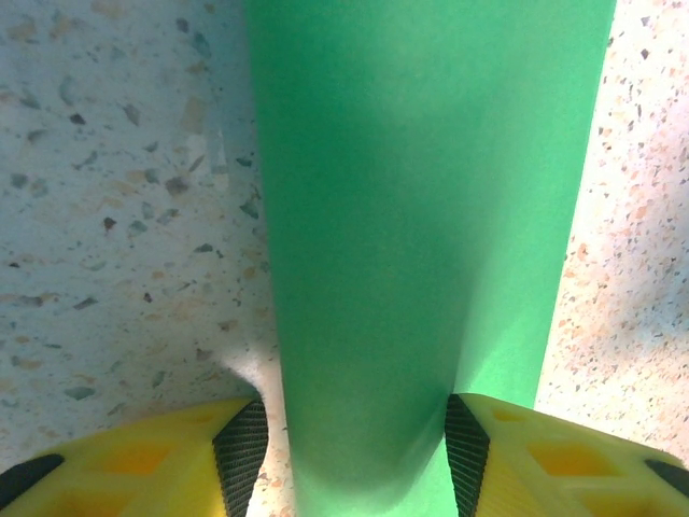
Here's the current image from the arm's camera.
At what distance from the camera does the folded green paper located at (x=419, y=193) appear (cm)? About 8.1 centimetres from the camera.
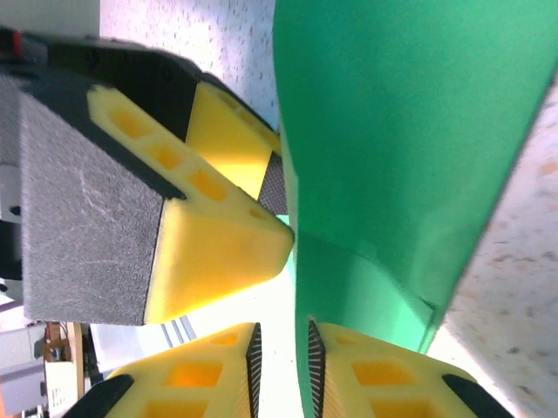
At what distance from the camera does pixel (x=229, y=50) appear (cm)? About 18.8 centimetres from the camera.
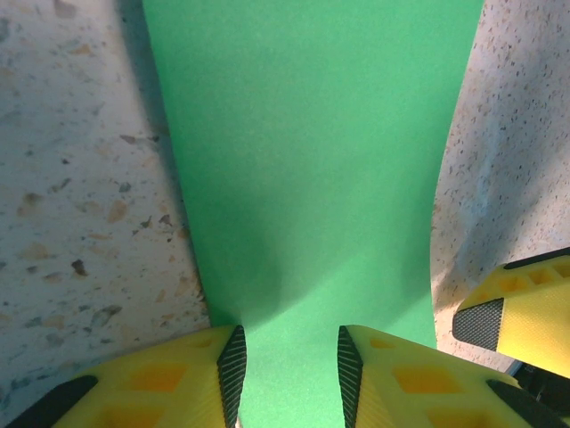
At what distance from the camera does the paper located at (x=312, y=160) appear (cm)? About 9.1 centimetres from the camera.
